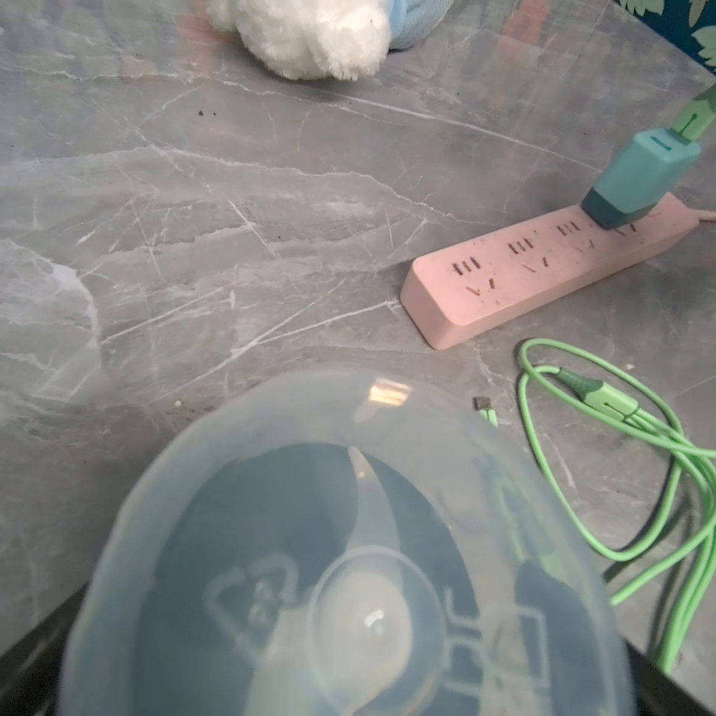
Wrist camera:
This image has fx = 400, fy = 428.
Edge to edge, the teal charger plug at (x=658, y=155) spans 3.4 centimetres.
